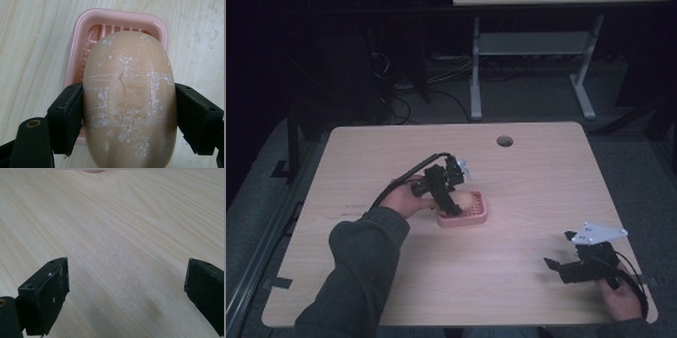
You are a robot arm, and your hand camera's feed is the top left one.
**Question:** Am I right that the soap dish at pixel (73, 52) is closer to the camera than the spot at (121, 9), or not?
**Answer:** Yes

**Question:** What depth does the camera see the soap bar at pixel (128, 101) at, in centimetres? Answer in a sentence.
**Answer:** Its depth is about 7.6 cm.

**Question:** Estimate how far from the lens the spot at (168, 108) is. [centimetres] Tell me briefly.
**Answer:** Around 8.0 cm.

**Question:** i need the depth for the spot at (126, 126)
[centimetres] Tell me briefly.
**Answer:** Roughly 7.4 cm from the viewpoint.

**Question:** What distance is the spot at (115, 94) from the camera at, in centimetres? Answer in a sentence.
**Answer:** Its depth is about 7.7 cm.

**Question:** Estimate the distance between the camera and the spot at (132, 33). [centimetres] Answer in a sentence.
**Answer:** I'd estimate 8.9 cm.

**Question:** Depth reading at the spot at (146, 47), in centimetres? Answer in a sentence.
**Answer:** It's about 8.4 cm away.

